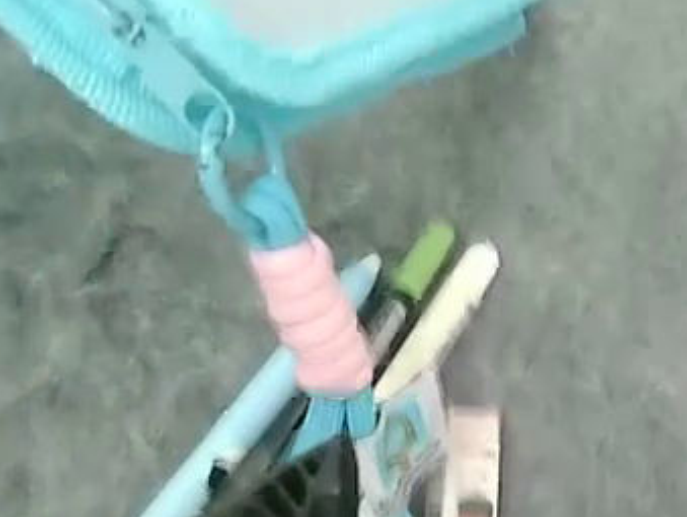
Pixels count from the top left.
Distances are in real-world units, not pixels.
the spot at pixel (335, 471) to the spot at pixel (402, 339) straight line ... 15 centimeters
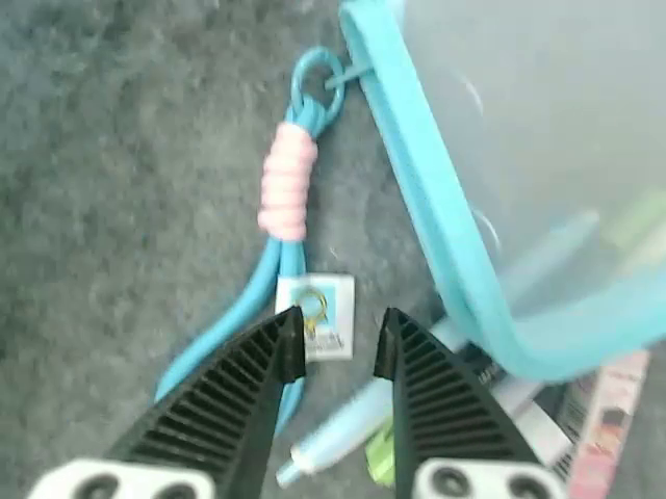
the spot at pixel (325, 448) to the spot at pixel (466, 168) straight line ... 11 centimeters
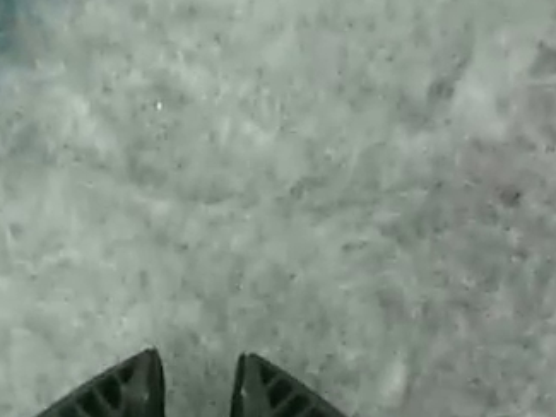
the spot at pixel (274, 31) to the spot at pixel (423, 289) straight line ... 6 centimeters
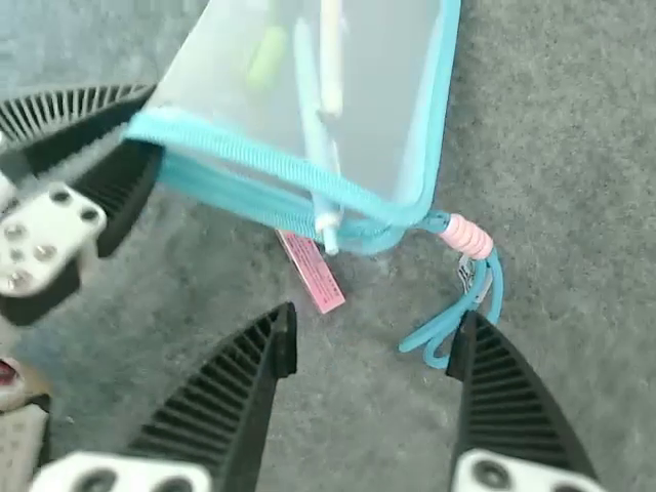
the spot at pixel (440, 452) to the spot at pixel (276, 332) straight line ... 21 centimeters
